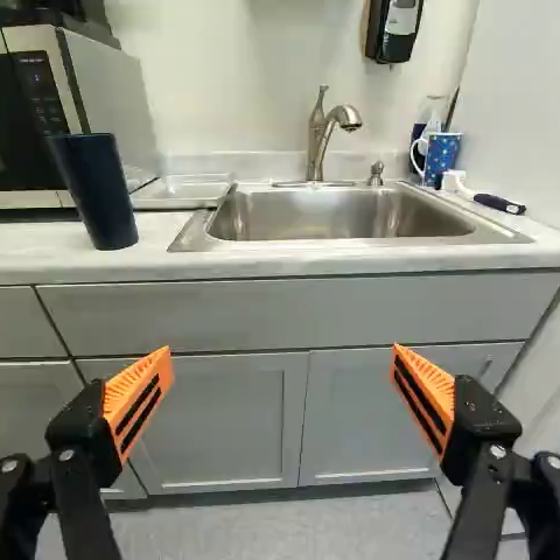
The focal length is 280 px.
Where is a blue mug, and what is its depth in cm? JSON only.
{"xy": [442, 161], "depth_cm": 79.5}
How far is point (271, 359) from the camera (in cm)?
55.8
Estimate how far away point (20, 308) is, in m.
0.469
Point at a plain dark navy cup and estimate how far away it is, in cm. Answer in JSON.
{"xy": [99, 197], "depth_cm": 41.9}
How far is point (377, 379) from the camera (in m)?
0.600
